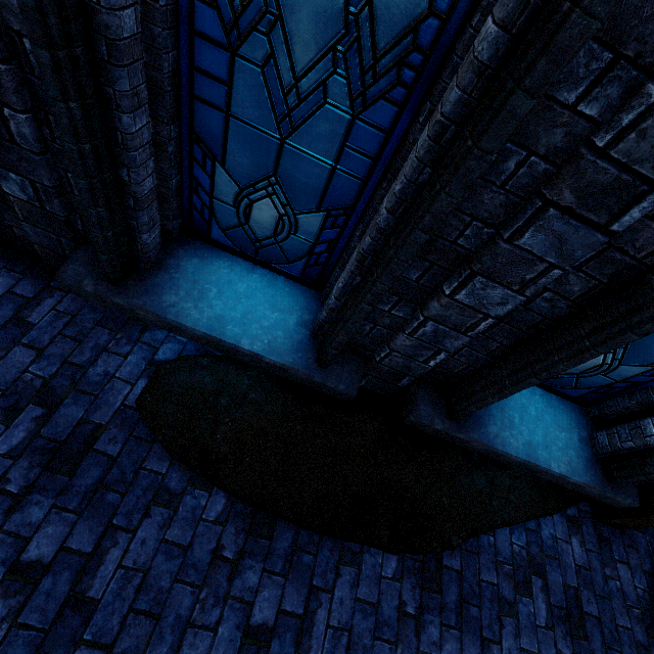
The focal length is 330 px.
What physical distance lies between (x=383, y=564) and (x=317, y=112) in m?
3.30

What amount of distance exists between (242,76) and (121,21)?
0.59 metres

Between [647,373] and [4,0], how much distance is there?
188 inches

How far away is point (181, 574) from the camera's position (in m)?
2.23

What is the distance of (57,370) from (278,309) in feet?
5.96

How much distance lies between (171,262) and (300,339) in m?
1.25

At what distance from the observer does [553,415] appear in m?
3.25

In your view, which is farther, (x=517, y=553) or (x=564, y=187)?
(x=517, y=553)

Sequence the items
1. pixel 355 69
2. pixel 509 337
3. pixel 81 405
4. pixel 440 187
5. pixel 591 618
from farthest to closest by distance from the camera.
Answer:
pixel 591 618
pixel 81 405
pixel 509 337
pixel 355 69
pixel 440 187

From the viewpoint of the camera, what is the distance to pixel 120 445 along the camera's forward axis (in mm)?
2496

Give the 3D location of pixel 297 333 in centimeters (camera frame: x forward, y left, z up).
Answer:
(278, 25, -6)

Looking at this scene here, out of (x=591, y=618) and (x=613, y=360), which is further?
(x=591, y=618)

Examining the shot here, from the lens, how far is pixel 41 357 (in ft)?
8.61

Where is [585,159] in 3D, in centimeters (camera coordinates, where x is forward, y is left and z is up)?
(133, -105, 68)

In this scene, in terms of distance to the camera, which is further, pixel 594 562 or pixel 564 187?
pixel 594 562

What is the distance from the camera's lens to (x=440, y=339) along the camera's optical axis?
7.89 ft

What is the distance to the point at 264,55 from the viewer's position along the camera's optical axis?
171cm

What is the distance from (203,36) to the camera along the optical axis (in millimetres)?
1706

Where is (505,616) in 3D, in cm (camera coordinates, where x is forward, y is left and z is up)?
(278, -151, -246)

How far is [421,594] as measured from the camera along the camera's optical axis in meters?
2.65

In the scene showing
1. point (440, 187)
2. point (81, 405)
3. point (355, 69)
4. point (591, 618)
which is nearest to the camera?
point (440, 187)

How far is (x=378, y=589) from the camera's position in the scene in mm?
2572

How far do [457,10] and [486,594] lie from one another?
4.02m
